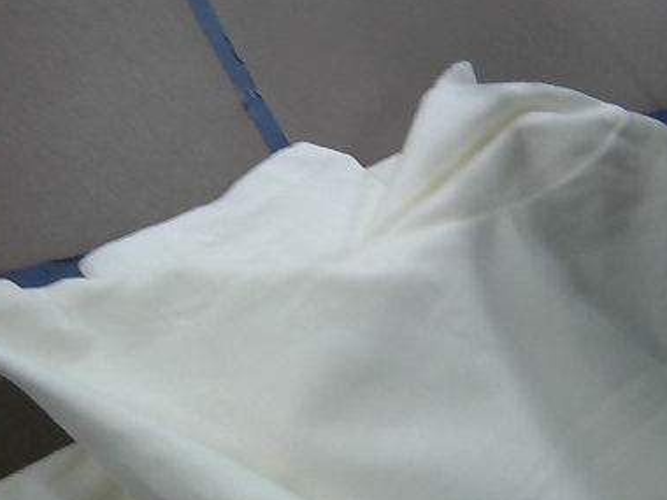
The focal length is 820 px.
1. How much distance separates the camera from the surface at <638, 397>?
32.2 centimeters
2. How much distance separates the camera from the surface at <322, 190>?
32.6 centimeters
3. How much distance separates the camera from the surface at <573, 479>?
29.0 centimeters
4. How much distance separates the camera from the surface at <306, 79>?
36.7 centimeters
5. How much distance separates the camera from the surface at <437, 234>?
31.6 centimeters
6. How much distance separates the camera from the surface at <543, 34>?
44.9 centimeters
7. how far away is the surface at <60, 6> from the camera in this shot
34.2 centimeters
